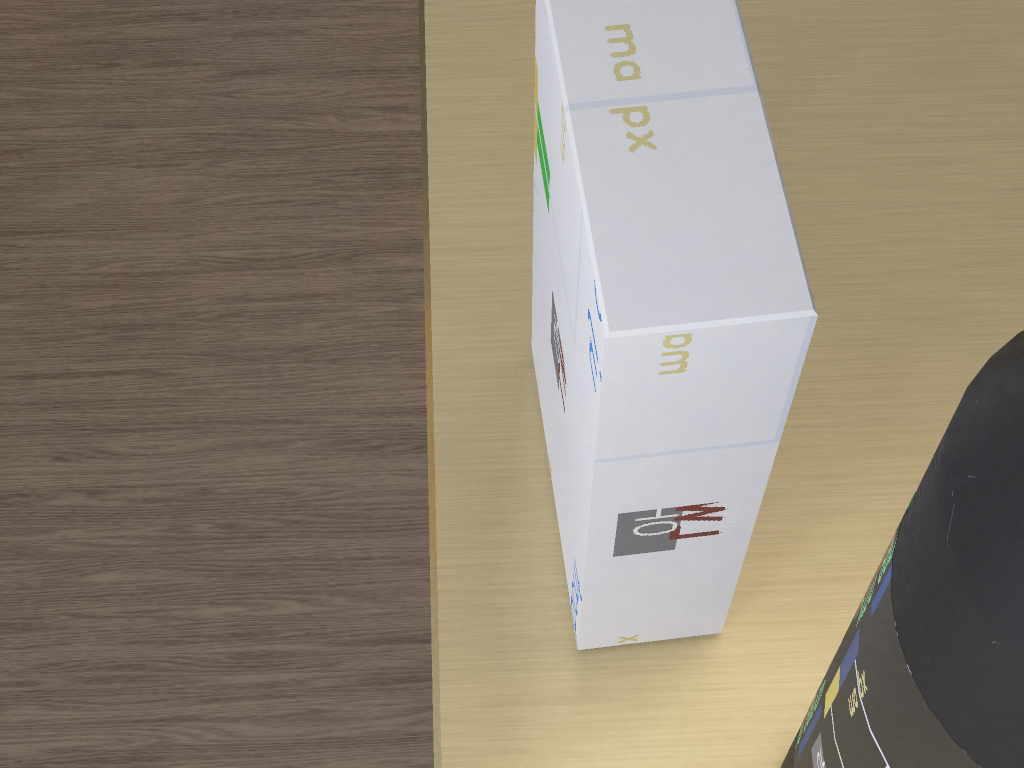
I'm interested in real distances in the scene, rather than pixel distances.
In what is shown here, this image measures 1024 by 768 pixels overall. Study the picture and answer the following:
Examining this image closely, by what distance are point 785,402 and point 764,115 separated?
0.180 ft

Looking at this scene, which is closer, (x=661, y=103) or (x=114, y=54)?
(x=661, y=103)

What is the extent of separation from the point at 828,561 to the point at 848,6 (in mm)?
196

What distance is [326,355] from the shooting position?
143.3 centimetres

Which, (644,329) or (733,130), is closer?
(644,329)

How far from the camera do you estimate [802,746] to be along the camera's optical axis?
354 mm

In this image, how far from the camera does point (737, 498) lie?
1.144ft

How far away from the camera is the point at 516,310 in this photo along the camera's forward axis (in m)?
0.471

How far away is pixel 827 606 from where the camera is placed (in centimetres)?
42.6

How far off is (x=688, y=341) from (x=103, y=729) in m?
1.078

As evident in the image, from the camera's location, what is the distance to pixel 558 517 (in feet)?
1.423

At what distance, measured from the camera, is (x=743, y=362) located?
29.6cm

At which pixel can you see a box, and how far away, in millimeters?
(659, 307), 285 millimeters

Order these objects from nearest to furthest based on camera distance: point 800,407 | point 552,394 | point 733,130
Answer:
point 733,130 → point 552,394 → point 800,407

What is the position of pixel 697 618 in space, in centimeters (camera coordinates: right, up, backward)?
(4.7, -5.9, -41.0)

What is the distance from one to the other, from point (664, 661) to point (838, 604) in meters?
0.049

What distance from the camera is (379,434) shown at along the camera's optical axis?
1395 millimetres

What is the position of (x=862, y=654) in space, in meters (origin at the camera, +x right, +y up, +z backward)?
(0.062, -0.048, -0.289)
